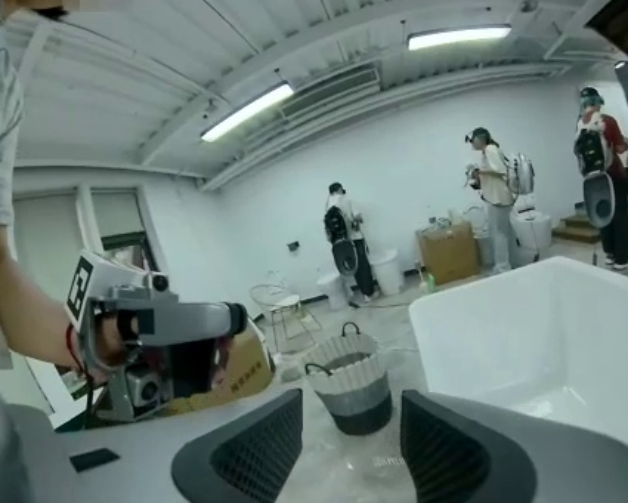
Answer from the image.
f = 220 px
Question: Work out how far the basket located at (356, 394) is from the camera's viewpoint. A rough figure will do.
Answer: The camera is 0.84 meters from the basket located at (356, 394).

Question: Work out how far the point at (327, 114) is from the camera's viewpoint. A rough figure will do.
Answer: The camera is 2.88 meters from the point at (327, 114).

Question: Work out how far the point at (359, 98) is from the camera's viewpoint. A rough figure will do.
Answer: The camera is 2.72 meters from the point at (359, 98).

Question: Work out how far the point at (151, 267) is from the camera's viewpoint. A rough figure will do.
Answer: The camera is 2.88 meters from the point at (151, 267).

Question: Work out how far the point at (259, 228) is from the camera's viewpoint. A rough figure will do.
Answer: The camera is 4.03 meters from the point at (259, 228).

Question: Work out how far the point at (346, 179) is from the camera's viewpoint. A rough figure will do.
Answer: The camera is 3.44 meters from the point at (346, 179).

